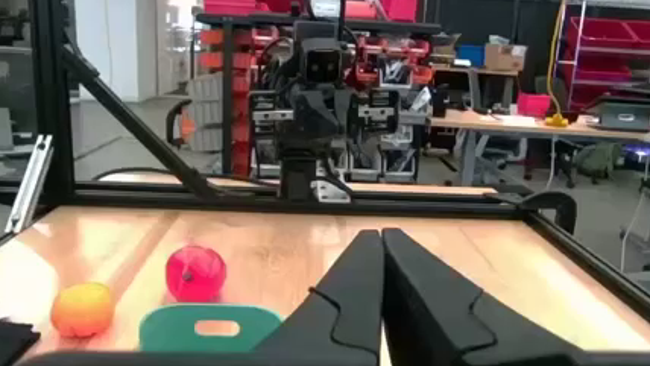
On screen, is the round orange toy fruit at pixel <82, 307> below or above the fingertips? below
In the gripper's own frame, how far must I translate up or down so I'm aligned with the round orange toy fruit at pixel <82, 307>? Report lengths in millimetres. down 206 millimetres
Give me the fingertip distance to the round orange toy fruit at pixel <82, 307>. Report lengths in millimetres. 395 millimetres
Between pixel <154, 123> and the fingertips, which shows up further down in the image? the fingertips
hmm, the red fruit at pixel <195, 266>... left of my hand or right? left
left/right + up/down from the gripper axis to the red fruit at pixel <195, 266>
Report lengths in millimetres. left 142 millimetres and down 204 millimetres
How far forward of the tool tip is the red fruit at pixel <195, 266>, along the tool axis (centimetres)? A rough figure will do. 31 centimetres
